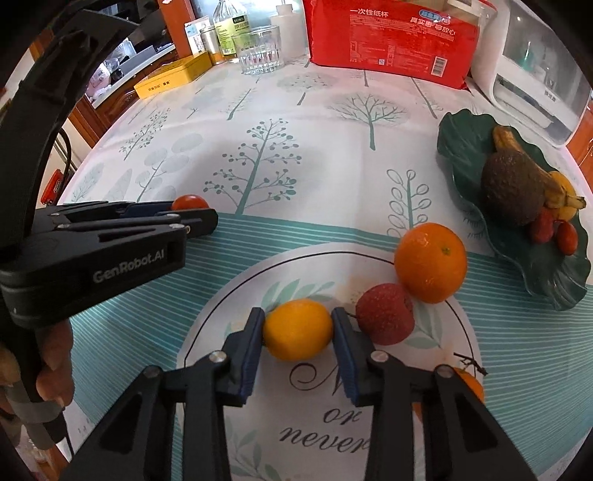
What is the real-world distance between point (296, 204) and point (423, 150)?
0.139 meters

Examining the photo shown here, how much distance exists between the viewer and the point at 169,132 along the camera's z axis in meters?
0.241

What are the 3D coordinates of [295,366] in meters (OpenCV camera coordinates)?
(-0.001, 0.064, 0.119)

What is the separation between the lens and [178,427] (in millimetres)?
104

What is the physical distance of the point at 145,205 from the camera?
13.2cm

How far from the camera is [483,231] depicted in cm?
13.9

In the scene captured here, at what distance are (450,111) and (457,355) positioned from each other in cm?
30.3

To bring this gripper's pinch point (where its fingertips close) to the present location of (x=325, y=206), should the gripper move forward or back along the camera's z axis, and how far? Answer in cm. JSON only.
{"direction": "forward", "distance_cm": 3.2}

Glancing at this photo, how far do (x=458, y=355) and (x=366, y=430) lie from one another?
7.4 centimetres

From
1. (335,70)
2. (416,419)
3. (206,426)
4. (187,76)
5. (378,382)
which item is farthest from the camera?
(187,76)

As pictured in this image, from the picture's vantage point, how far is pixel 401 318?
98 millimetres

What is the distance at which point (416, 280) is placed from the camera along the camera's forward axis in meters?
0.107

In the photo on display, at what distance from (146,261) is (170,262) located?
0.046ft

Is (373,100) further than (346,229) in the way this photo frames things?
Yes

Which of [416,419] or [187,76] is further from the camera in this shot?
[187,76]

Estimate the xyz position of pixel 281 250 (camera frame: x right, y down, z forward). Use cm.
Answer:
(-1.0, -0.3, 15.0)

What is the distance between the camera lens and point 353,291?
0.134 m

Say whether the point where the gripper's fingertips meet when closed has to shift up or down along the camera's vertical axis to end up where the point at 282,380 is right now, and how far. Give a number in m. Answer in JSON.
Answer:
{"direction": "down", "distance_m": 0.036}

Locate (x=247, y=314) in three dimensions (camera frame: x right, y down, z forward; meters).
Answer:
(-0.031, 0.037, 0.135)

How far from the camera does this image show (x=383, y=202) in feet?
0.518

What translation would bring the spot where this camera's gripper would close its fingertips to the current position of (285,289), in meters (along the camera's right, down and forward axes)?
(-0.008, -0.015, 0.010)

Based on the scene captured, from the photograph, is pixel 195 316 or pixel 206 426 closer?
pixel 206 426

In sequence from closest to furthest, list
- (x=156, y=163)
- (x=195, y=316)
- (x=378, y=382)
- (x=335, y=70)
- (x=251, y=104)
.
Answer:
1. (x=378, y=382)
2. (x=195, y=316)
3. (x=156, y=163)
4. (x=251, y=104)
5. (x=335, y=70)

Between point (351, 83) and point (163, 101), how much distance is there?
0.352 meters

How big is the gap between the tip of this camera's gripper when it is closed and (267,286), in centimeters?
2.9

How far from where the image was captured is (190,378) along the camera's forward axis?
63mm

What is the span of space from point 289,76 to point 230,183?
240 millimetres
